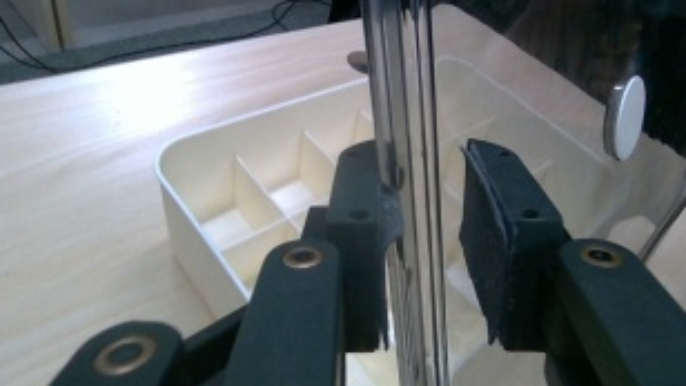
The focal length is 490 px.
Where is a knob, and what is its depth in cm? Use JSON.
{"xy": [626, 117], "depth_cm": 23.9}
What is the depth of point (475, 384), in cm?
14.8
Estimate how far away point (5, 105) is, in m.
0.37
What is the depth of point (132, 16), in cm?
158.0
